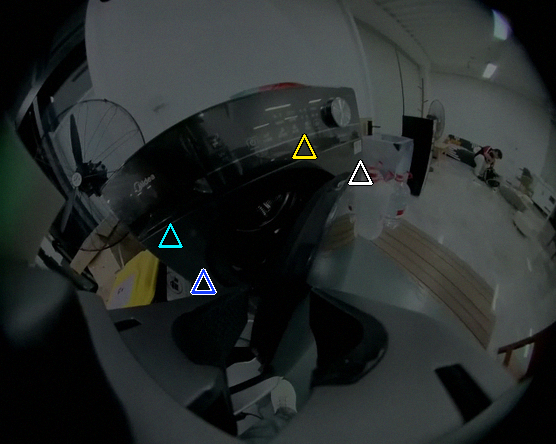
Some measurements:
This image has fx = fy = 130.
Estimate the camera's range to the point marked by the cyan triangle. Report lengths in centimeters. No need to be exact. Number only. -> 21
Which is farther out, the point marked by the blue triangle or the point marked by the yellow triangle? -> point marked by the blue triangle
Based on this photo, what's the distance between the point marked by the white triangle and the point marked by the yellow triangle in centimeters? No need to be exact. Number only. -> 23
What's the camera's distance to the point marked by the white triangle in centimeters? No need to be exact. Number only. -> 34
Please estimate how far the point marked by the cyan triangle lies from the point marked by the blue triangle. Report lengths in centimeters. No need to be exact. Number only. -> 16
